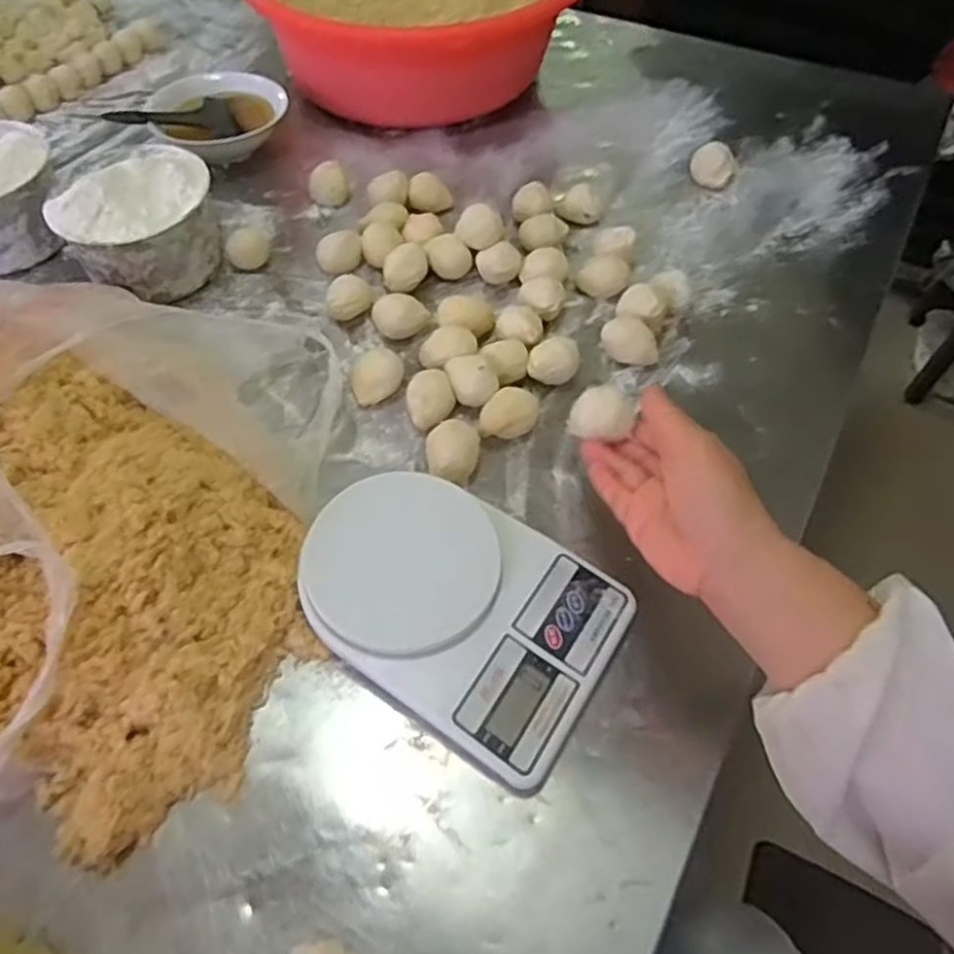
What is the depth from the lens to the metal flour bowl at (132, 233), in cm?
69.1
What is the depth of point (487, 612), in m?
0.468
